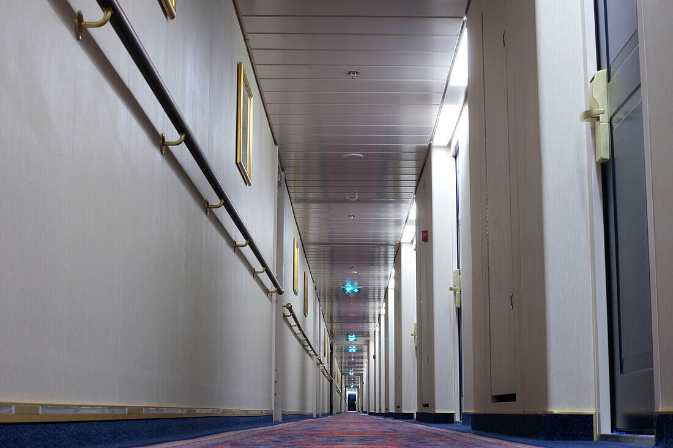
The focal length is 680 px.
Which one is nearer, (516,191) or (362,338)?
(516,191)

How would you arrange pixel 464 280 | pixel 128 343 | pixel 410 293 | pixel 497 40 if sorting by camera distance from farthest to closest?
pixel 410 293 → pixel 464 280 → pixel 497 40 → pixel 128 343

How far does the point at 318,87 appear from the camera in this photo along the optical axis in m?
6.28

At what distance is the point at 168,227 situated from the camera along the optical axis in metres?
2.88

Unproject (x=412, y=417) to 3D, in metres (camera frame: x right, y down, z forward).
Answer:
(1.27, 3.23, 11.42)

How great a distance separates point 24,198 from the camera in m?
1.51

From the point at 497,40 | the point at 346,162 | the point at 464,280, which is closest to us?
the point at 497,40

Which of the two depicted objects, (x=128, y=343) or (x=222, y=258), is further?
(x=222, y=258)

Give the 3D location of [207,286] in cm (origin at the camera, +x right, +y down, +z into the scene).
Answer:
(-71, 35, 375)

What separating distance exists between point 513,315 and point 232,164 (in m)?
2.16

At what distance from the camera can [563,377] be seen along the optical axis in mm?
2898

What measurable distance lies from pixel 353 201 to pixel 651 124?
25.3 feet

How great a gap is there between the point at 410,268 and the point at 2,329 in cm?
1057

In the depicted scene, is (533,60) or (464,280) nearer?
(533,60)

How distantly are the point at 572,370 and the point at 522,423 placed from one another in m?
0.47

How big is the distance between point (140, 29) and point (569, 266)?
6.59ft

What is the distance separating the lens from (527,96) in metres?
3.33

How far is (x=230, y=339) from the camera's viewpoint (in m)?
4.54

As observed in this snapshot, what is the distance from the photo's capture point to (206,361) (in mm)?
3703

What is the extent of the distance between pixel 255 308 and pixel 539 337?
3.28 m

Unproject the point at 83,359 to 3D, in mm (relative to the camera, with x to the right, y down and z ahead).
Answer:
(-690, 369, 1868)

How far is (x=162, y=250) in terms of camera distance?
2.78 m

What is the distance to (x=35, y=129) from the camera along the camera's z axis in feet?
5.16
